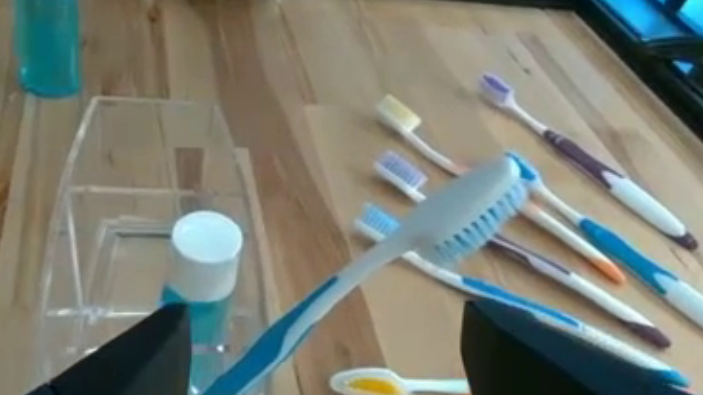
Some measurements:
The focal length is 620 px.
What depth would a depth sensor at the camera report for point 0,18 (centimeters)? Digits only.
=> 41
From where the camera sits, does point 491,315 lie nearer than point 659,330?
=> yes
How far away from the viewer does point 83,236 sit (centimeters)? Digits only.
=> 29
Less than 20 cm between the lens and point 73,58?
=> no
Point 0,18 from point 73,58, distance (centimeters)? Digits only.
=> 10
